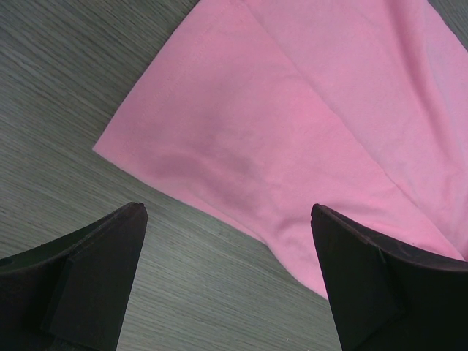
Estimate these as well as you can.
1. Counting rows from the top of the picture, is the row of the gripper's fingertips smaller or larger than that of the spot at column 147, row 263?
smaller
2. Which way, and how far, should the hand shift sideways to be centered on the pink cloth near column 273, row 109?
3.6 cm right
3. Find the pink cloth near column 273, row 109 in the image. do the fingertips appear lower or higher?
lower
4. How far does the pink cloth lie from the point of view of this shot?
23.5 cm
